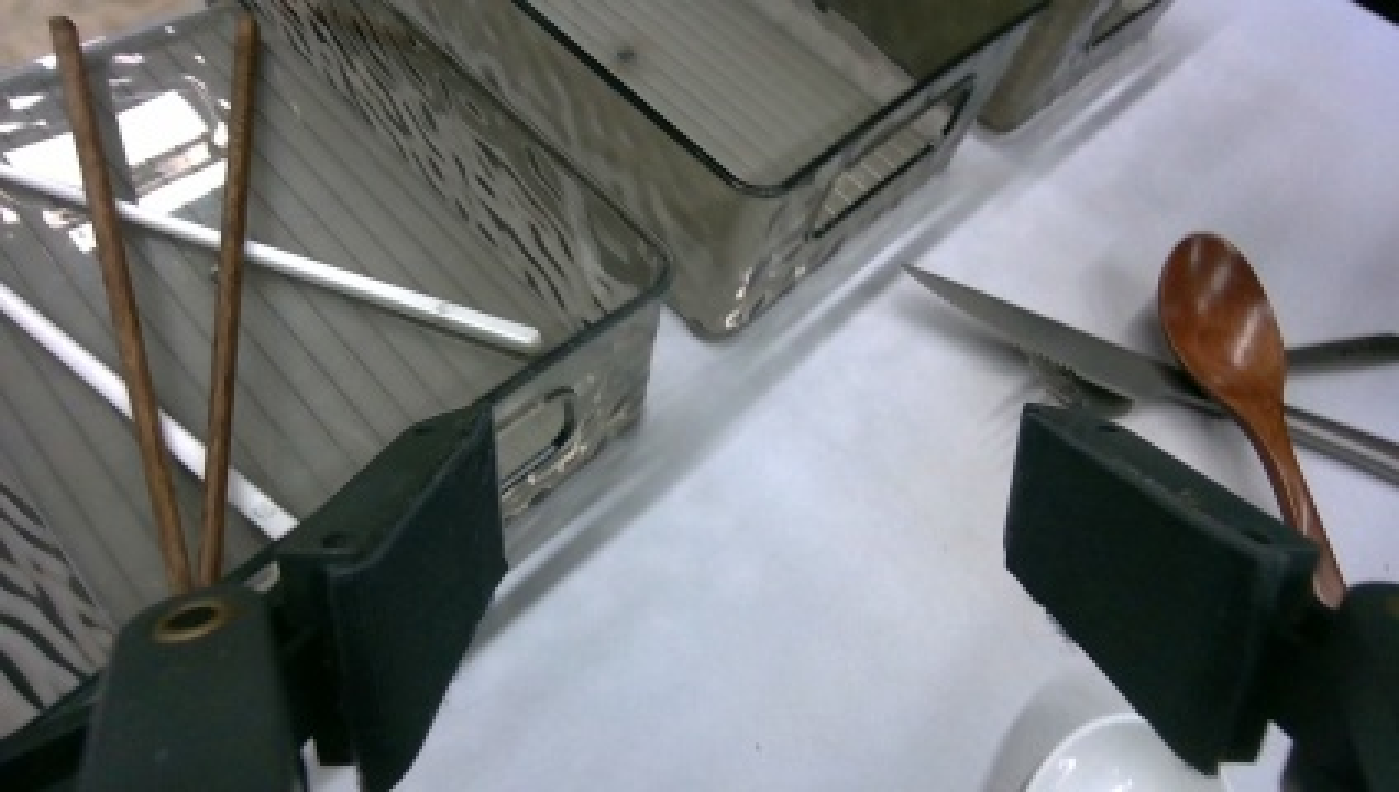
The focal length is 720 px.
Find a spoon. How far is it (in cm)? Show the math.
Location: (1212, 298)
Edges: (1180, 245), (1332, 549)
Size in the image = sqrt((1332 - 1180)^2 + (549 - 245)^2) = 340 px
Physical size: about 11.3 cm
Depth = focal length * physical size / size in the image = 720 * 11.3 / 340 = 23.9 cm
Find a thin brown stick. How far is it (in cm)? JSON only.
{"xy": [143, 437], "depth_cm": 20.0}
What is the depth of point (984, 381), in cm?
25.8
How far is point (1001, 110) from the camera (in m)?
0.307
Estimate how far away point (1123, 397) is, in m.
0.257
